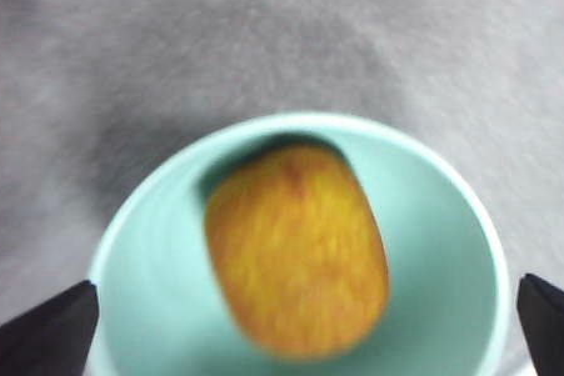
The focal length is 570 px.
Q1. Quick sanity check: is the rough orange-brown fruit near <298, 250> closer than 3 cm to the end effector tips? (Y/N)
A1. N

